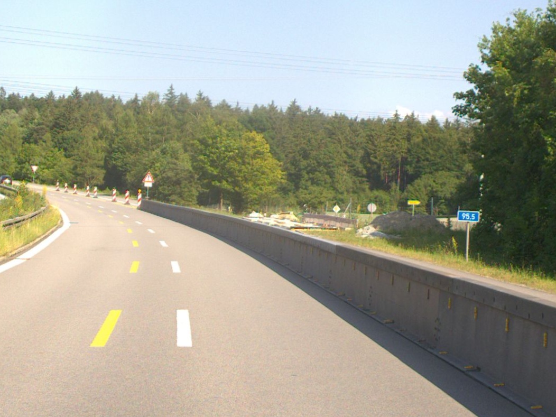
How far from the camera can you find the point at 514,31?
6560cm

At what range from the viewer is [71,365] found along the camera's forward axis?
53.1 ft

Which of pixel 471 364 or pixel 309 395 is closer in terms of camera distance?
pixel 309 395

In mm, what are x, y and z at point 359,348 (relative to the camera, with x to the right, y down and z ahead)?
(814, 1394, 18145)

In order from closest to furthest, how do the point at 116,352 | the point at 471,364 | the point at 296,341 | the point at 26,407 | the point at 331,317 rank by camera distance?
1. the point at 26,407
2. the point at 471,364
3. the point at 116,352
4. the point at 296,341
5. the point at 331,317

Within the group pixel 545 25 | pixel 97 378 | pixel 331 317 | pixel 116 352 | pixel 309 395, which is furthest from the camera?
pixel 545 25

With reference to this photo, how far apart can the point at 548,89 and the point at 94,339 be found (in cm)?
4098

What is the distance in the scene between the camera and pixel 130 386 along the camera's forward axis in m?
14.4

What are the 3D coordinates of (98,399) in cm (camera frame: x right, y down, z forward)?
(-134, 141, 1348)

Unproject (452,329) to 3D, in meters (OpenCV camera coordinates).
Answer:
(1.73, 1.20, 18.08)

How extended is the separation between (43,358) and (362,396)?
4037 mm

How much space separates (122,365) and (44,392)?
2.23 meters

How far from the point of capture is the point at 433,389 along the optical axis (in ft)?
47.1

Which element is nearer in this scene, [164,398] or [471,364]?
[164,398]

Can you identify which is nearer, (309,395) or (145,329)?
(309,395)

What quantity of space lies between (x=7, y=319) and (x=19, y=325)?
3.42 feet

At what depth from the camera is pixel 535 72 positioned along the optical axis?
194 feet

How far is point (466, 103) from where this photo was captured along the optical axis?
69611 mm

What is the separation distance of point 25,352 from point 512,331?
5.07m

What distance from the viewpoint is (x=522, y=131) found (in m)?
62.8

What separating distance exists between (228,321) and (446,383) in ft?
23.7

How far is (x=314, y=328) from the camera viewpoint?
816 inches

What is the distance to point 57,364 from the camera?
16.2 metres
